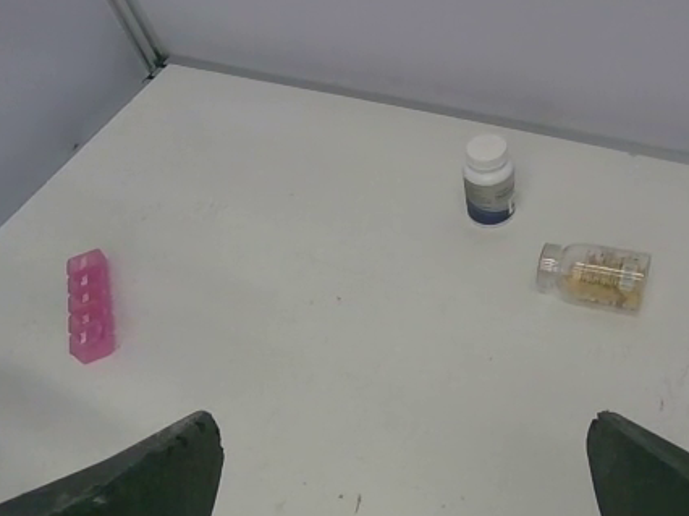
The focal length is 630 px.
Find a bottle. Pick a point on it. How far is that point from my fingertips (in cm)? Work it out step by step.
Where the fingertips would meet: at (405, 422), depth ≈ 14.9 cm
Bottle: at (591, 274), depth ≈ 56.2 cm
Forward = object depth − fingertip depth = 56.2 − 14.9 = 41.3 cm
Right of the fingertips ≈ 16.2 cm
Down from the fingertips ≈ -8.3 cm
Distance = √(forward² + right² + down²) = √(41.3² + 16.2² + (-8.3)²) = 45.1 cm
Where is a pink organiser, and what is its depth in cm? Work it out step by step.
Location: (91, 314)
Opposite edges: (68, 308), (112, 305)
Apparent size = √((112 − 68)² + (308 − 305)²) = 44 px
Real size ≈ 4.4 cm
Distance = focal length × real size ÷ apparent size = 630 × 4.4 ÷ 44 = 63.0 cm
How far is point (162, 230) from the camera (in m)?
0.741
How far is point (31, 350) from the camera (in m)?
0.672
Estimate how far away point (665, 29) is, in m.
0.593
